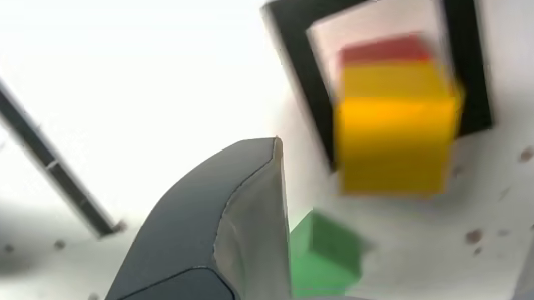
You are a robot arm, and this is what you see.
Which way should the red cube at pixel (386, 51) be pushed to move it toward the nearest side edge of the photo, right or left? Right.
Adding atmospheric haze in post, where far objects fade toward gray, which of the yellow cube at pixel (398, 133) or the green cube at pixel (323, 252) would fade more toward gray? The green cube.
